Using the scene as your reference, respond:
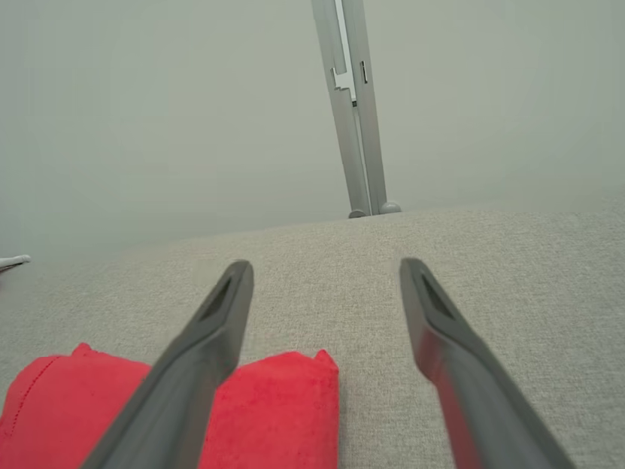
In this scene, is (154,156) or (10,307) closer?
(10,307)

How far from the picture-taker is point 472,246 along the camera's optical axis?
33.4 cm

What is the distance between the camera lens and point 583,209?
0.357 metres

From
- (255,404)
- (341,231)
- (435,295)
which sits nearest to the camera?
(435,295)

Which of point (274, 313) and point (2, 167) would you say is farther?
point (2, 167)

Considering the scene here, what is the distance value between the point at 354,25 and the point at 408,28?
0.085 m

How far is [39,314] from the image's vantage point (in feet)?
1.285

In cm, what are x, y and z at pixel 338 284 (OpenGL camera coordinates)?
(2.3, -4.3, -32.0)

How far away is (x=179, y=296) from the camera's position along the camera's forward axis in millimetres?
358

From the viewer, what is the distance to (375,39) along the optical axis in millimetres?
601

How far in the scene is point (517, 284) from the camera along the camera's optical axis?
0.276 m

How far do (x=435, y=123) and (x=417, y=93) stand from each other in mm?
59

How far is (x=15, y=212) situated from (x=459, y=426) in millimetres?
1130

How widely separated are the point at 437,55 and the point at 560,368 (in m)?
0.532

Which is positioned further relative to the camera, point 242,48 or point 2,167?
point 2,167

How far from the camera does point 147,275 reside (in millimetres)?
416

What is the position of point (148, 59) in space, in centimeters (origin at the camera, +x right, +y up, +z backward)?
(-29.3, 31.4, -66.5)

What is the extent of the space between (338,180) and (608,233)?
46.9 cm

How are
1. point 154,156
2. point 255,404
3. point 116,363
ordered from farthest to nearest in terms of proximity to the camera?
point 154,156 → point 116,363 → point 255,404

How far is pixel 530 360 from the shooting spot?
21.9 centimetres

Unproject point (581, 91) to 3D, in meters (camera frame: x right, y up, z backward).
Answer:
(0.426, 0.226, -0.579)

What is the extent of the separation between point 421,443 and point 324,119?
57.4cm

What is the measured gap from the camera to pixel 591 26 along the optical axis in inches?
21.12
